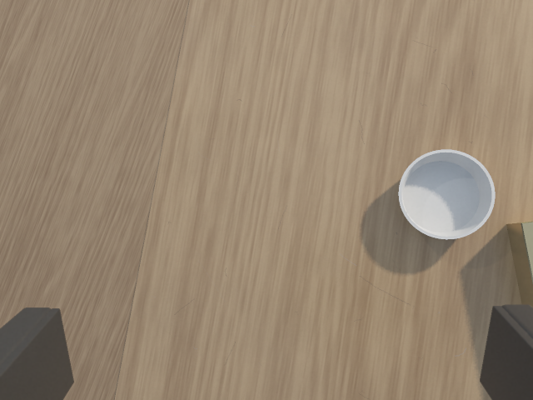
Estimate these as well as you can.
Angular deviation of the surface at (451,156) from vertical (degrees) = 12
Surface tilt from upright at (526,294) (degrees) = 0
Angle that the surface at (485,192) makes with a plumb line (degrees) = 10
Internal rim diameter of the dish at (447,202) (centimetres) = 5
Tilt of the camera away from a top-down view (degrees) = 13
